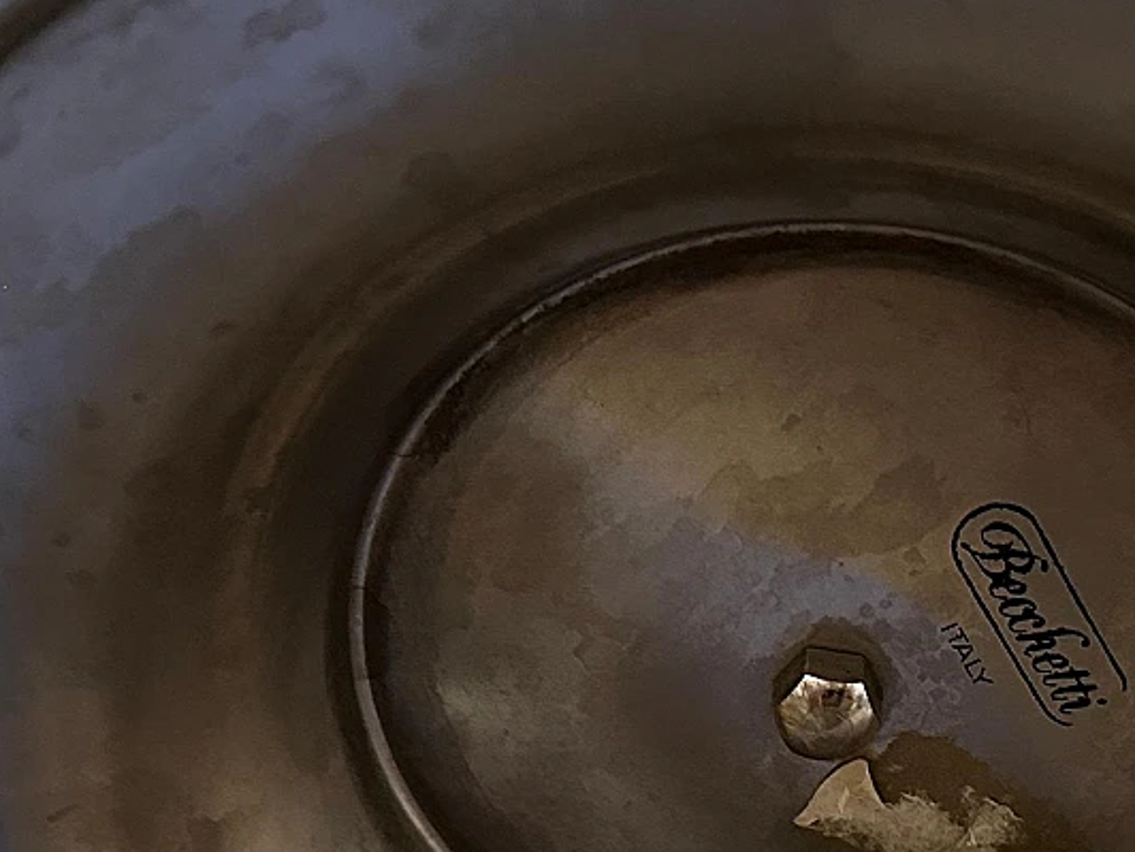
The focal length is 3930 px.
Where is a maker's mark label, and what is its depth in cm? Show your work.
Position in the image: (1037, 611)
Endpoints: (978, 511), (1095, 710)
Span in pixels = sqrt((1095 - 978)^2 + (710 - 511)^2) = 231 px
Actual span ≈ 1.4 cm
Depth = focal length * actual span / span in pixels = 3930 * 1.4 / 231 = 23.8 cm
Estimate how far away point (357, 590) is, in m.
0.25
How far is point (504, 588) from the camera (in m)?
0.24
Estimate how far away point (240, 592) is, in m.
0.24
